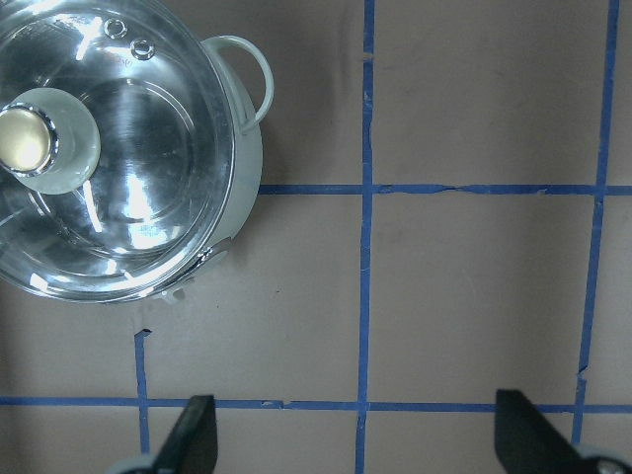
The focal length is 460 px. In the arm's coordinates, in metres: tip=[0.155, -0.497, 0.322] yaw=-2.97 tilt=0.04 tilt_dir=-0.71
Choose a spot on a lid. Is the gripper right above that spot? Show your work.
Lid: pixel (149, 189)
Where the gripper would land: (339, 268)
Gap right in the picture ≈ -0.159 m
Gap up in the picture ≈ 0.084 m
Picture right, in the arm's axes = (cos(yaw), sin(yaw)) = (cos(-2.97), sin(-2.97)) = (-0.985, -0.171)
Picture up, in the arm's axes = (-sin(yaw), cos(yaw)) = (0.171, -0.985)
Move = gap right × picture right + gap up × picture up = -0.159 × (-0.985, -0.171) + 0.084 × (0.171, -0.985) = (0.171, -0.056) m
New position = tip + move = (0.155, -0.497) + (0.171, -0.056) = (0.326, -0.553) m
Distance to move = √(0.171² + (-0.056)²) = 0.180 m
Lined up (within 0.02 m)? 0.180 ≥ 0.02, so no
